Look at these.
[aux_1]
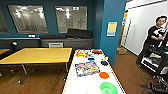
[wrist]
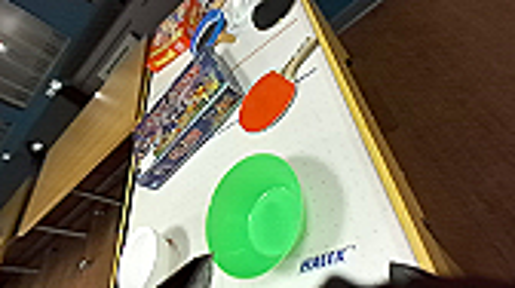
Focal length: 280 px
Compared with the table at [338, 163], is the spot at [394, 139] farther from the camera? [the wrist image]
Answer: Yep
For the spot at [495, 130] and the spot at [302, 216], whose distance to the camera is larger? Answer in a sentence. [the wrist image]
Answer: Between the spot at [495, 130] and the spot at [302, 216], the object deeper in the scene is the spot at [495, 130].
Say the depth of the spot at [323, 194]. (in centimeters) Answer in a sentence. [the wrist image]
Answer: The spot at [323, 194] has a depth from the camera of 45 centimetres.
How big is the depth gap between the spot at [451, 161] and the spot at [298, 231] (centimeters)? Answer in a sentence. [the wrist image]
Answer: The spot at [451, 161] sits deeper in the scene than the spot at [298, 231], by 64 centimetres.
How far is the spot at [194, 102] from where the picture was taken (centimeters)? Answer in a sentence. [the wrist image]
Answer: The spot at [194, 102] sits 74 centimetres from the camera.
